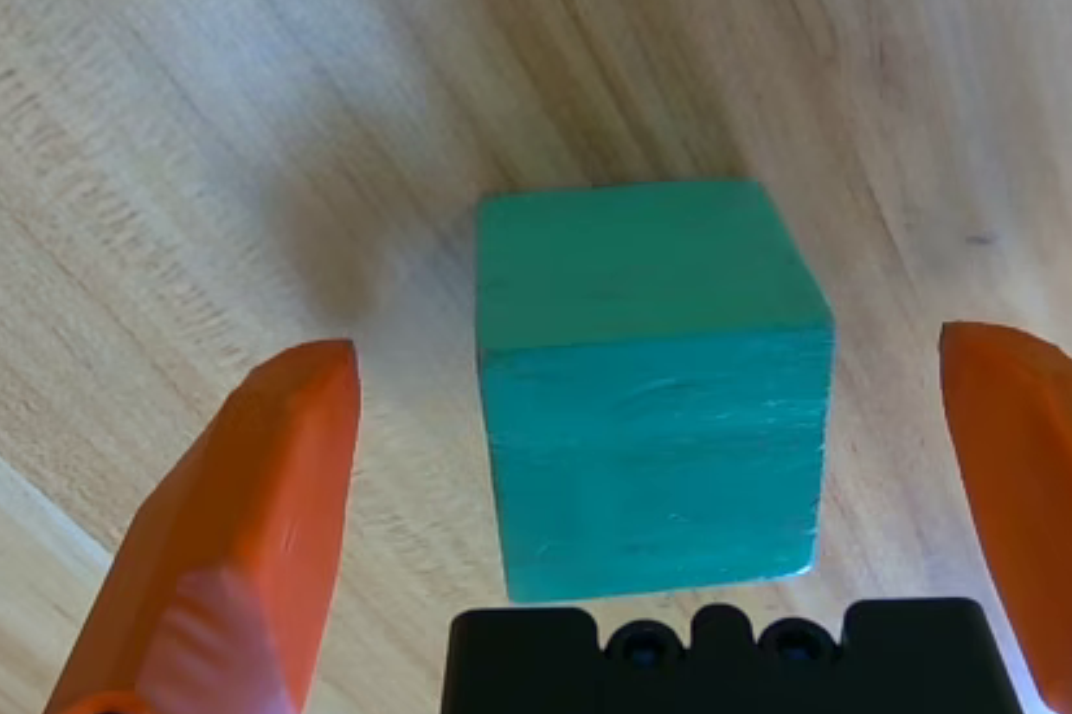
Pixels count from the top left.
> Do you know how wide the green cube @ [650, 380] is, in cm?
4.0
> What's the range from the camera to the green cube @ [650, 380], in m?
0.115
